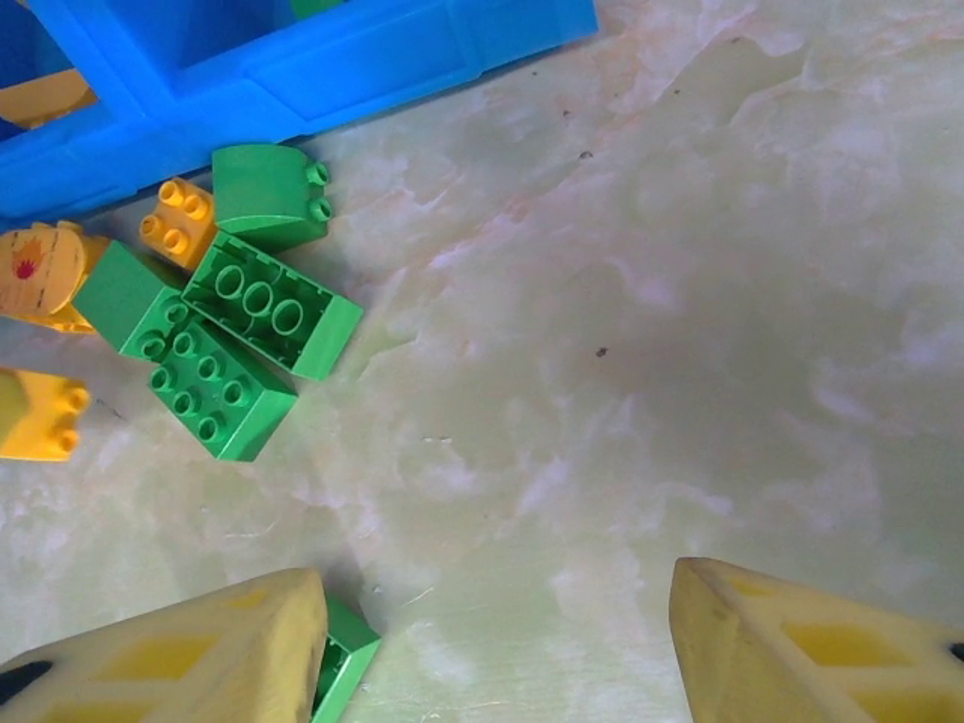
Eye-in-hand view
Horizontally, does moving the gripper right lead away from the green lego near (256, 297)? yes
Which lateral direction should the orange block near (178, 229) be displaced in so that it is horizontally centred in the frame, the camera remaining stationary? right
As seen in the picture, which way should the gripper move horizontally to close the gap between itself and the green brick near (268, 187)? left
